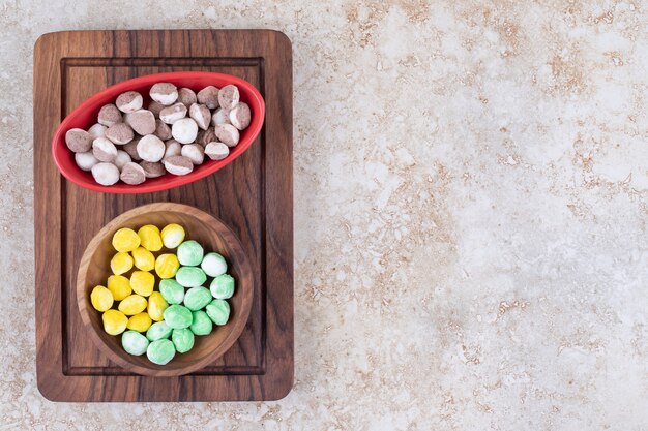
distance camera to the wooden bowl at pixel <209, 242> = 764 mm.
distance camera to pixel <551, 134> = 826 mm.
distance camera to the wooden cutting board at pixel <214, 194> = 772 mm.
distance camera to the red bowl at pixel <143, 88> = 747 mm.
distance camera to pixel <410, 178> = 821 mm.
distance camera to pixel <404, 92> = 818 mm.
